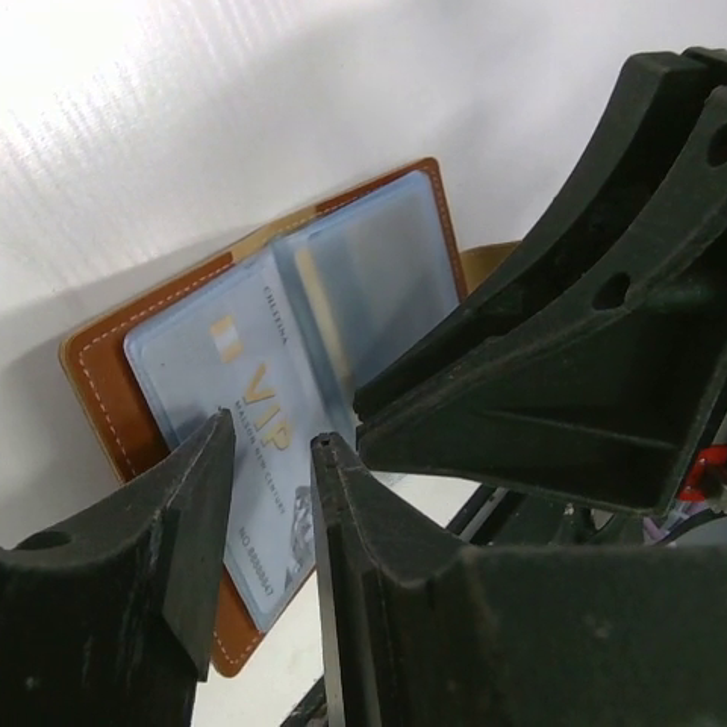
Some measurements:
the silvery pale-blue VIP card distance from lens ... 16 cm
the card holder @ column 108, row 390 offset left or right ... Left: 4 cm
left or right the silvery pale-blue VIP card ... Left
